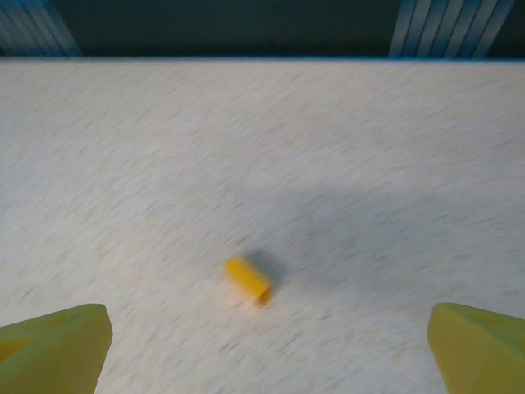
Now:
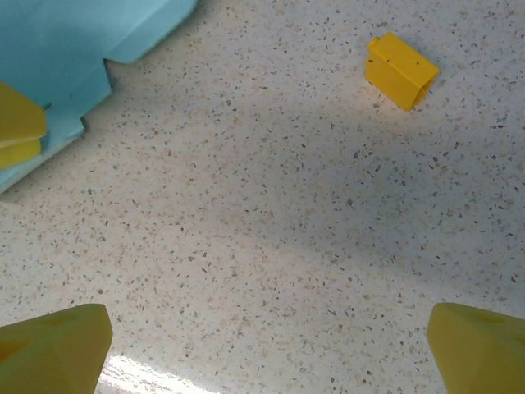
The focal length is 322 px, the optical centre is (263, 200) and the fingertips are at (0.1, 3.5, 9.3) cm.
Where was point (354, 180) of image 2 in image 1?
[222, 371]
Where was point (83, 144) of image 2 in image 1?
out of view
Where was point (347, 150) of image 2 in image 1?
[216, 345]
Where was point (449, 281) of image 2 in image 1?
out of view
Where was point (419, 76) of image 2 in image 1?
[259, 288]
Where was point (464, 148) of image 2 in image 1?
[303, 337]
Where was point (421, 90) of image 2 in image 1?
[263, 296]
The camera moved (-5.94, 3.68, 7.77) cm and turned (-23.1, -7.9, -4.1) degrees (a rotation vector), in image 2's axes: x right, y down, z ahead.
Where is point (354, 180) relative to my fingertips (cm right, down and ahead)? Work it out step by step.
In image 1: (222, 371)
Lens distortion: small
Without the rotation = (222, 371) rotated by (23.1, 7.9, 4.1) degrees = (263, 225)
Shift in x = 263 - 354 = -91 px
Pixels from centre = 263 - 263 = 0 px
Depth = (focal length * move right - pixels from centre * move ahead) / shift = (322 * (-5.94) - 0 * 7.77) / (-91) = (-1912.68 - 0) / (-91) = -1912.68 / (-91) = 21.0 cm
Right of the camera = (x - centre x) * depth / focal length = (354 - 263) * 21.0 / 322 = 5.9 cm
Down from the camera = (y - centre y) * depth / focal length = (180 - 200) * 21.0 / 322 = -1.3 cm
Offset = (right, down, depth) - fingertips = (5.9, -1.3, 21.0) - (0.1, 3.5, 9.3) = (5.8, -4.8, 11.7) cm
Between the fingers? no
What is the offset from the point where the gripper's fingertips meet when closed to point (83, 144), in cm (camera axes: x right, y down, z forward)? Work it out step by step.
In image 1: out of view, so can't triangulate
Depth ~ 25.1 cm
Right of the camera ~ -14.2 cm
Down from the camera ~ -4.4 cm
Offset = (right, down, depth) - fingertips = (-14.2, -4.4, 25.1) - (0.1, 3.5, 9.3) = (-14.3, -7.9, 15.8) cm
Between the fingers? no
